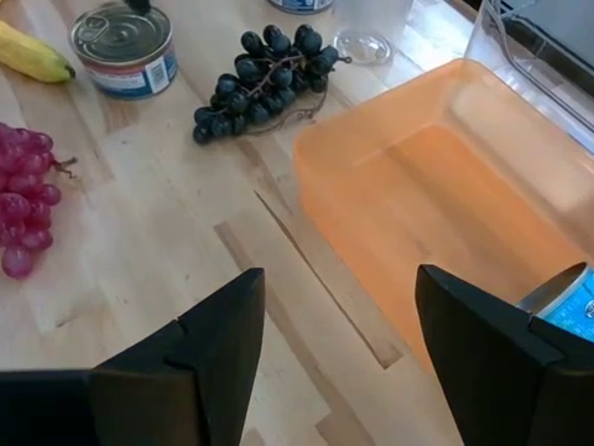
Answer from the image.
- Which one is less deep in the scene, the surface at (x=381, y=66) or the tin can at (x=121, y=51)?
- The tin can at (x=121, y=51)
- Identify the one closer to the camera: the surface at (x=84, y=72) or the surface at (x=378, y=314).
- The surface at (x=378, y=314)
- what depth is the surface at (x=115, y=117) at
(in cm)
- About 36 centimetres
- Report the depth value at the surface at (x=407, y=237). (in cm)
- About 32 centimetres
- Which lies at a shorter distance from the camera: the surface at (x=404, y=123) or the surface at (x=166, y=340)?
- The surface at (x=166, y=340)
